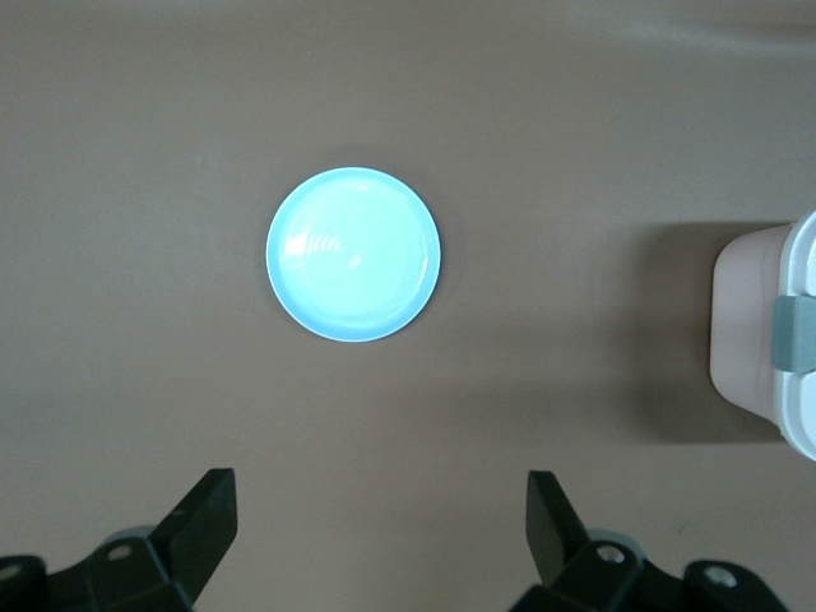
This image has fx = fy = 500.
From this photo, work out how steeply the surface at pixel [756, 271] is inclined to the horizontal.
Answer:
Roughly 79 degrees
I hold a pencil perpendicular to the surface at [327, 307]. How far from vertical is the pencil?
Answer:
Roughly 3 degrees
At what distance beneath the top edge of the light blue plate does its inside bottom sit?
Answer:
Roughly 1.0 centimeters
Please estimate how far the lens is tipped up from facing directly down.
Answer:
Roughly 4 degrees
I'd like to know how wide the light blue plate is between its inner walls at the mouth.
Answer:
Roughly 17.2 centimeters
